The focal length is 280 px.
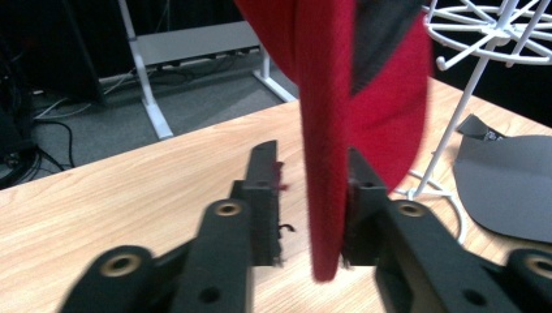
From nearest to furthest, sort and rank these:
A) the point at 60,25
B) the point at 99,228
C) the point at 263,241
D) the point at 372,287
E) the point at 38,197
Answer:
the point at 263,241
the point at 372,287
the point at 99,228
the point at 38,197
the point at 60,25

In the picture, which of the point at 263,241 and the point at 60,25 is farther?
the point at 60,25

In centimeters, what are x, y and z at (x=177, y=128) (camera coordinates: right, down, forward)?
(-51.1, -14.7, 146.8)

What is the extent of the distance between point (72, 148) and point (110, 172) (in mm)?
1222

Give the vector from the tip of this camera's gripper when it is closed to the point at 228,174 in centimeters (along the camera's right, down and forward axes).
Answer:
(-7.1, 2.0, 25.5)

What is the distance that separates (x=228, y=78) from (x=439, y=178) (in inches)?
68.23

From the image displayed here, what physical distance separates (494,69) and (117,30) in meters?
1.85

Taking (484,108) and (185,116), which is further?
(185,116)

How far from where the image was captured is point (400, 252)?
0.06 meters

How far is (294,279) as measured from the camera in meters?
0.26

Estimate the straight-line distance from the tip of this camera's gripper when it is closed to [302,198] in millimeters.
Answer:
232

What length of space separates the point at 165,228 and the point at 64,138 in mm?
1430

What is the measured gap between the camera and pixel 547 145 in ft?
1.05

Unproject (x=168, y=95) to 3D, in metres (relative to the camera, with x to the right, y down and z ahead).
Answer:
(-0.658, -0.372, 1.725)

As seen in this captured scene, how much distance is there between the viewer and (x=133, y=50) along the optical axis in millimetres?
1375

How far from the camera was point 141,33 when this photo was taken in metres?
1.57

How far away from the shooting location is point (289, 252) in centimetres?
28.3

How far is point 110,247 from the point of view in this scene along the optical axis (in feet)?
0.92

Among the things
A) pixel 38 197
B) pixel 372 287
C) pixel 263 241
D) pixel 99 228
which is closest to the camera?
pixel 263 241

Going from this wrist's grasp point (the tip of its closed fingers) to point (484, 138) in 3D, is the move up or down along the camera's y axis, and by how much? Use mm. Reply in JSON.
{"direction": "up", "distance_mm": 28}

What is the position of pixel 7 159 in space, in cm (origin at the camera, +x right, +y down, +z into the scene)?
(-113.2, 1.2, 118.1)

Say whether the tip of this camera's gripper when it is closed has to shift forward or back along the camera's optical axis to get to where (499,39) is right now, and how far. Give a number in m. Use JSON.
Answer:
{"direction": "forward", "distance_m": 0.077}

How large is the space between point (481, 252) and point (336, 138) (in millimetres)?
312

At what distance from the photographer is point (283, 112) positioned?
48.7 centimetres

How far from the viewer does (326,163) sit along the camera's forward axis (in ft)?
0.24

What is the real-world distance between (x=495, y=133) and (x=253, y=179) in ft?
1.65

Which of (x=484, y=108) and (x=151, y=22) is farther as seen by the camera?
(x=151, y=22)
